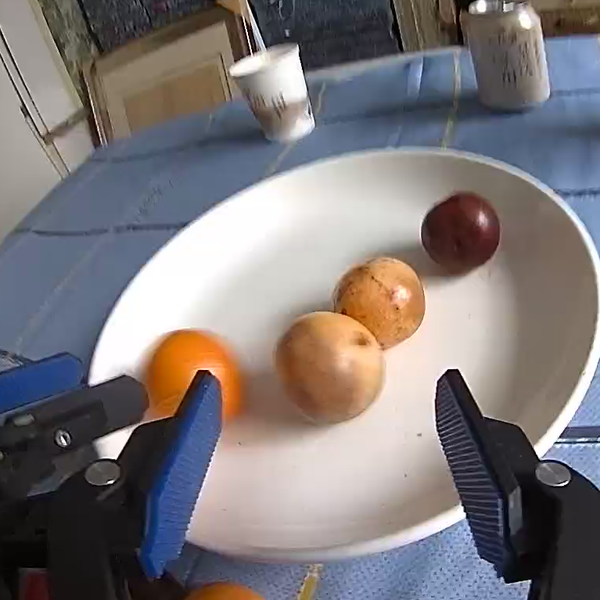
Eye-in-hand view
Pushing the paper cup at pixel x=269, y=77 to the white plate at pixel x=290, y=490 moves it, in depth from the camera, closer
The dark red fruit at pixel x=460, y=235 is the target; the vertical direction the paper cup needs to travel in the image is down.
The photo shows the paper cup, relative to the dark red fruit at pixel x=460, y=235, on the left.
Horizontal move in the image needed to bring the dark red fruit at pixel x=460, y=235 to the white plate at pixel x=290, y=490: left.
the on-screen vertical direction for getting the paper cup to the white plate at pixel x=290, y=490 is down
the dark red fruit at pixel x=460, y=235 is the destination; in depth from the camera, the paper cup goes closer
